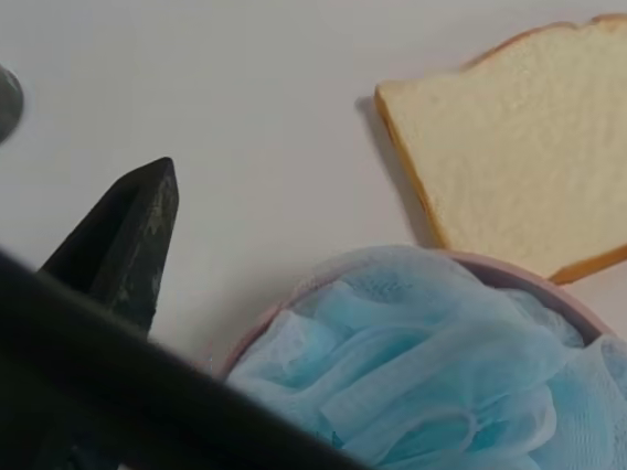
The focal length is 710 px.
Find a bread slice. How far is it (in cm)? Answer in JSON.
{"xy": [527, 130], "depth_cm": 30.0}
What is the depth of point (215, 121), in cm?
34.4
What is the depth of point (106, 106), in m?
0.355
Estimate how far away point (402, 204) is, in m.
0.318
